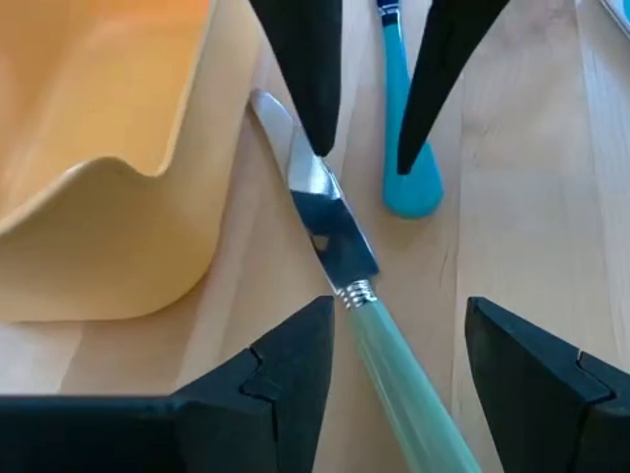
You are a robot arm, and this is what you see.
Work out how far the orange container at pixel [134, 172] is from the camera's viewpoint. In centimetres, please.
Answer:
~11.1 centimeters
Estimate how far from the lens pixel [66, 279] is. In centimetres, please.
Answer:
~12.6 centimeters
Is pixel [505, 377] or is the table knife at pixel [336, 237] the farther one from the camera?
Answer:
the table knife at pixel [336, 237]
quick q: the blue handle at pixel [414, 192] under 26 centimeters from the cam? Yes or no?
Answer:
yes
closest to cam between pixel [0, 326] and pixel [507, 402]?
Answer:
pixel [507, 402]
Depth of pixel [286, 402] from the viewer? In centimetres, please.
Answer:
~6.4 centimeters
Tell me which of pixel [529, 84] and pixel [24, 97] is more distant from the lens.
Answer:
pixel [24, 97]
